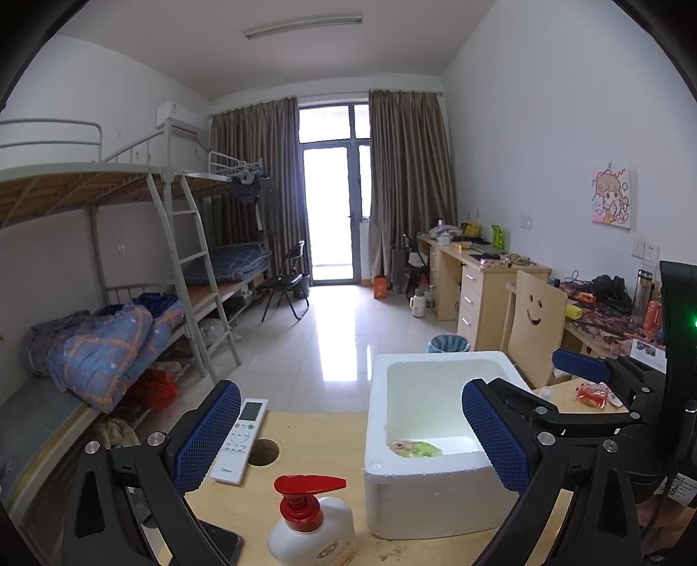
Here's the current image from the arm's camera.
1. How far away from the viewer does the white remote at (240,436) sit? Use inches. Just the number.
14.0
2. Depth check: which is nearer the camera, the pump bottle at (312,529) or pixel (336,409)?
pump bottle at (312,529)
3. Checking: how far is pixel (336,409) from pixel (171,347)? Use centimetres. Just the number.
150.6
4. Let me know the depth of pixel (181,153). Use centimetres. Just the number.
243.4
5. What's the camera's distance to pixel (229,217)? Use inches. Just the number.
129.6
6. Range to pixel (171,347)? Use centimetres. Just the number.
187.5
